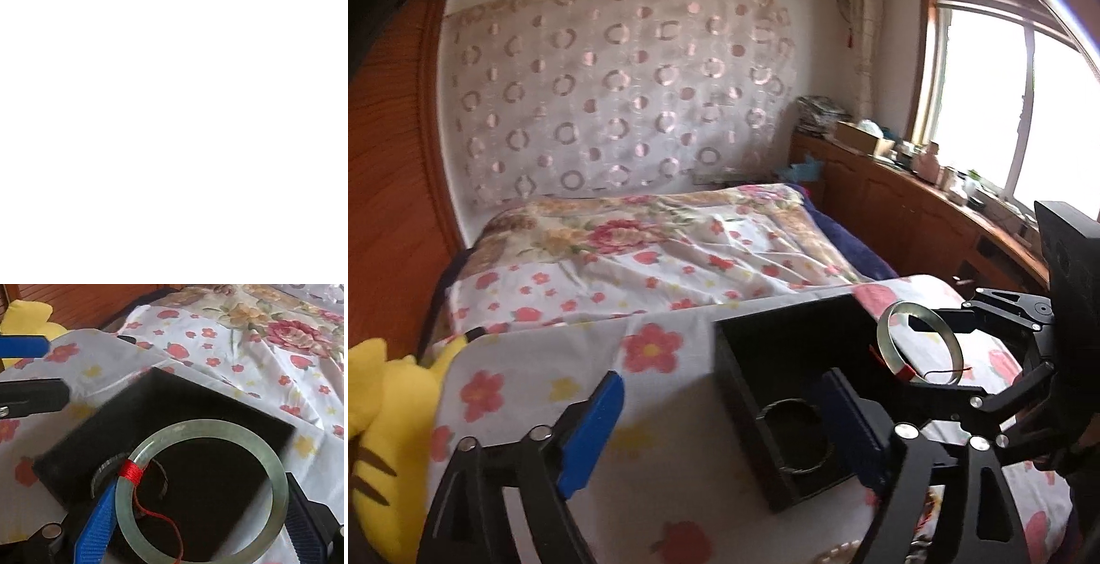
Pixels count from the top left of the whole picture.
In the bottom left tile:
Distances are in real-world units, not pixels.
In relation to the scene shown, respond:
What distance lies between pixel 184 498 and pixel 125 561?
6.2 centimetres

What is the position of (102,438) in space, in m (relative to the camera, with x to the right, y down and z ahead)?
(-0.053, 0.011, 0.202)

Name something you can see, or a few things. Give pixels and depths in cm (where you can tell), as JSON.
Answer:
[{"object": "black box", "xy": [97, 434], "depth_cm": 19.6}, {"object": "jade bangle", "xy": [202, 500]}]

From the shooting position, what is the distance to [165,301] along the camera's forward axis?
101.7cm

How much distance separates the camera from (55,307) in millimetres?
807

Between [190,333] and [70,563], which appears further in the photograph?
[190,333]

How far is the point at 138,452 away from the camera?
11.7cm

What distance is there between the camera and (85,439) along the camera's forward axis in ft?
0.616

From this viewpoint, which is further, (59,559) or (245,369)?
(245,369)

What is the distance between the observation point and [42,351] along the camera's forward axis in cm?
19.8

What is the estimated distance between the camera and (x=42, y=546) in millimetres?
69

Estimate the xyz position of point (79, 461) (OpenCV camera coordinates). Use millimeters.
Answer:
(-68, 28, 189)

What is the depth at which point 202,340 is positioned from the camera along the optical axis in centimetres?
82.7

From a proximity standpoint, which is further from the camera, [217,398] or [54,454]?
[217,398]

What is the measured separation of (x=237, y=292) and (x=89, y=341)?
88.1 centimetres

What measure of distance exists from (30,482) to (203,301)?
969mm

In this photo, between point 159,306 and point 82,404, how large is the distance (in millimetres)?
818

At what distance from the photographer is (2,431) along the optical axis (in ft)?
0.870
